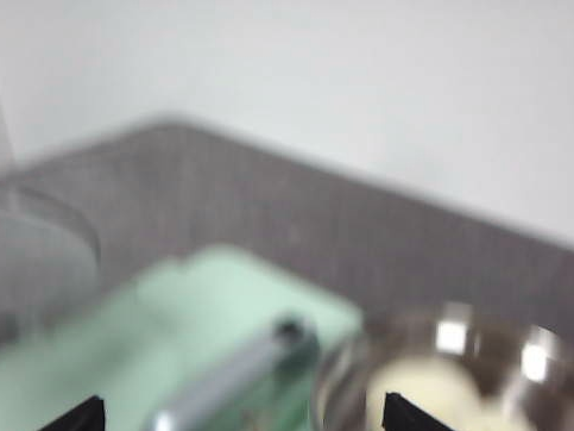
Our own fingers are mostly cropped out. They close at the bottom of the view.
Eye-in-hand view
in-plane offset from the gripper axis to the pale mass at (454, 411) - 104 mm right, 84 mm down
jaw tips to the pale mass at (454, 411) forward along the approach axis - 123 mm
